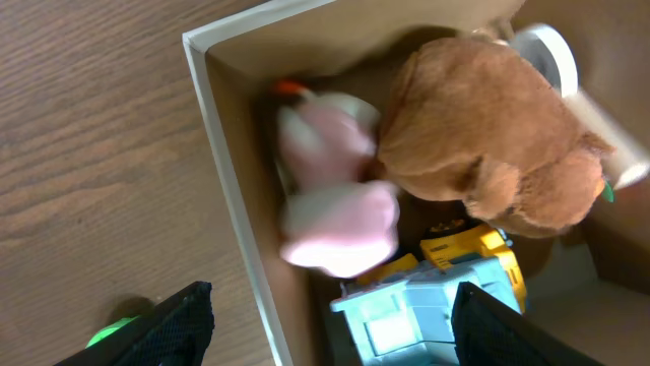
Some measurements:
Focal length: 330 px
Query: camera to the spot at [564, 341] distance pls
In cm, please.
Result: 16.7
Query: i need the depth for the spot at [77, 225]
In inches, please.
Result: 9.4
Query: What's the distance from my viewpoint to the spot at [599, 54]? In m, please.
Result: 0.153
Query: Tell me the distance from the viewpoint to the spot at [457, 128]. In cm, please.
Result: 13.8
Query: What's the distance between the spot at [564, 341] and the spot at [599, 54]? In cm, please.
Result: 14.2
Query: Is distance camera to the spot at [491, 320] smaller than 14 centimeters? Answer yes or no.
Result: Yes
